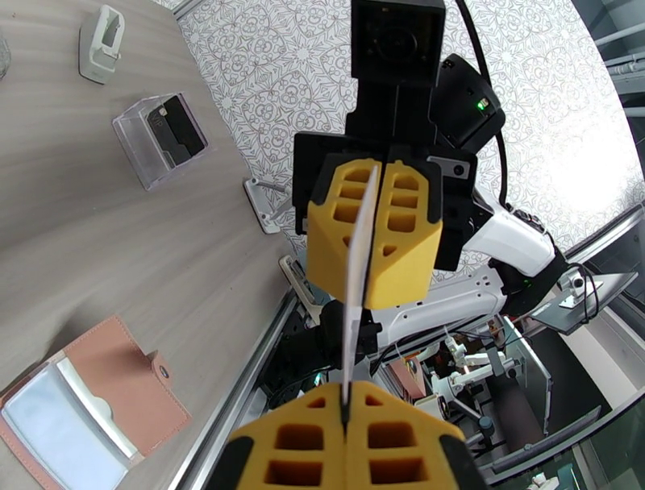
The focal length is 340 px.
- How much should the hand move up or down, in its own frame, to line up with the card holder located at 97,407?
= 115 mm down.
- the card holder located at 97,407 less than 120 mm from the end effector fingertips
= No.
